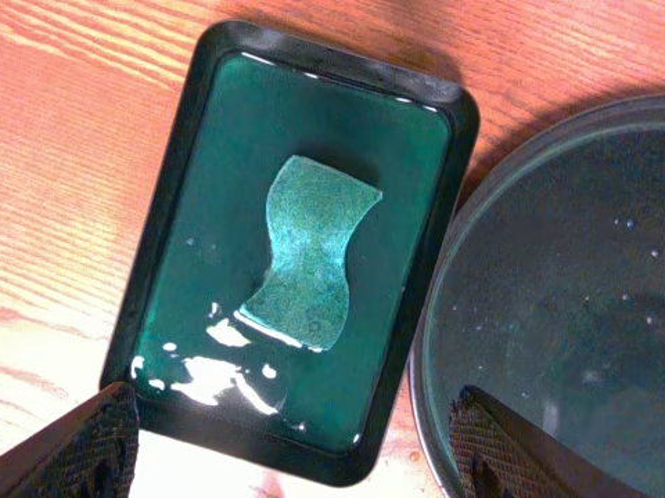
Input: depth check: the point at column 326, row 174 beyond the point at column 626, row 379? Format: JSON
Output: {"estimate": false}
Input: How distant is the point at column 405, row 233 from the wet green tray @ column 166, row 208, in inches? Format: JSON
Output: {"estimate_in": 6.6}
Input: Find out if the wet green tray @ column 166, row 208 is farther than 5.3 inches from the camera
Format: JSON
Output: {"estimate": true}
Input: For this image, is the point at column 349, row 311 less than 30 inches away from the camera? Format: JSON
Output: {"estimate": true}
